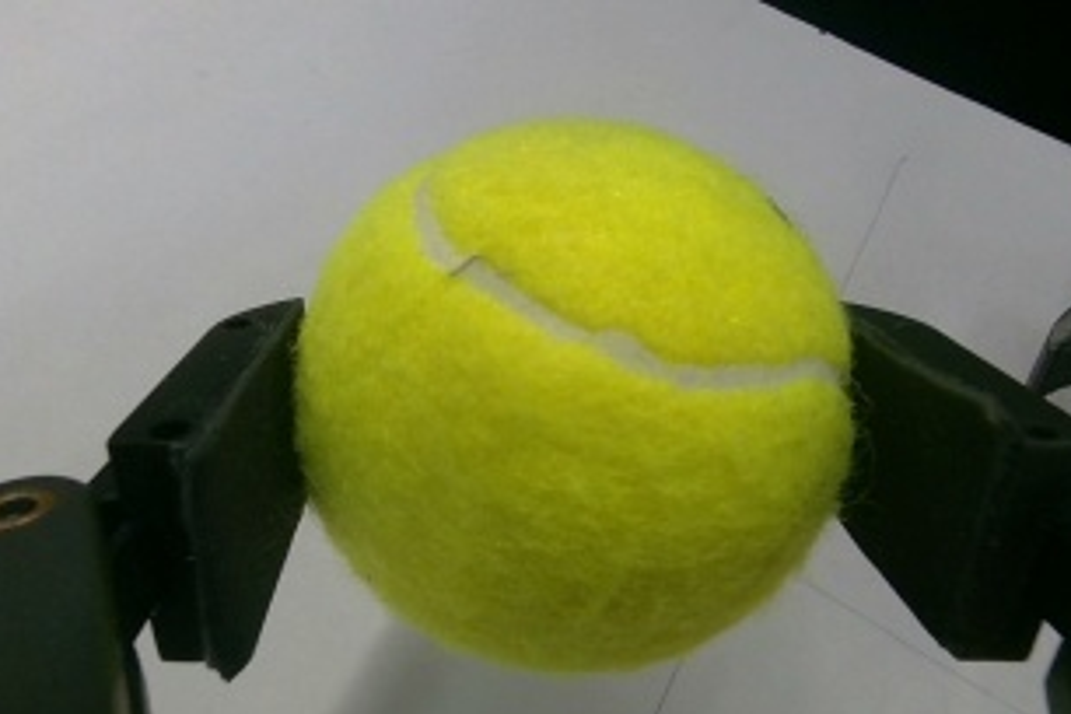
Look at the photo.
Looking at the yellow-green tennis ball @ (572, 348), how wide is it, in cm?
6.4
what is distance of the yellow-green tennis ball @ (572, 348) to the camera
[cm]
7.5
